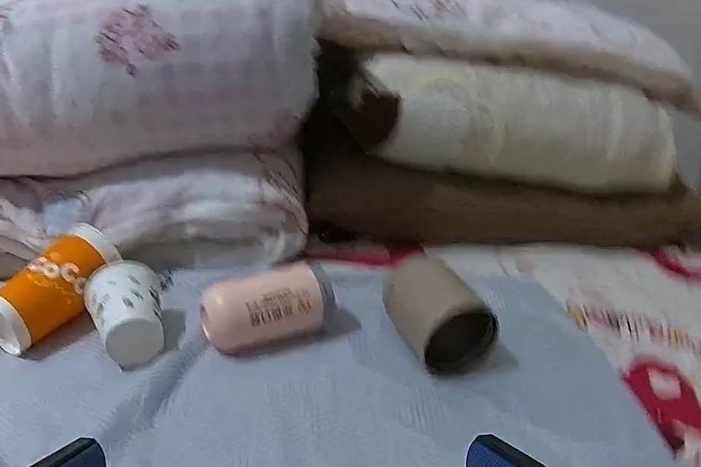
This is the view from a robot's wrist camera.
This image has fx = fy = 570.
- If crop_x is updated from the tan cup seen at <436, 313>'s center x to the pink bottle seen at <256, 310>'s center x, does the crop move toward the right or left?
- left
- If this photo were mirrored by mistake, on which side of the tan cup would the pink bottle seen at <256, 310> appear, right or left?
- right
